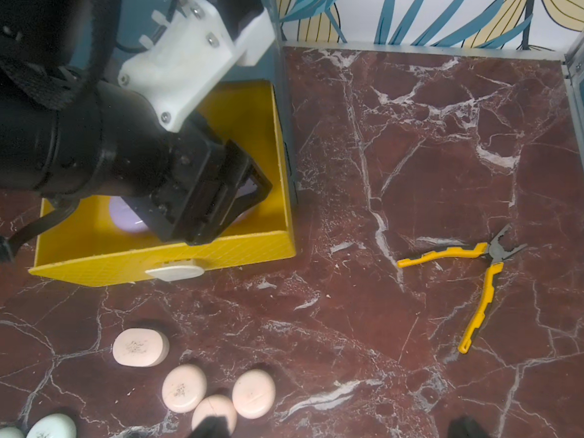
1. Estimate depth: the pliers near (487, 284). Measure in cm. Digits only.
39.5
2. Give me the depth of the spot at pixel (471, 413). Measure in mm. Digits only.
356
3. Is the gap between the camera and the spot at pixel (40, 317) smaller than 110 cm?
Yes.
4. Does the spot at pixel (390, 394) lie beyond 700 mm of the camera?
No.
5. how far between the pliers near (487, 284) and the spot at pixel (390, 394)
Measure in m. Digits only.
0.180
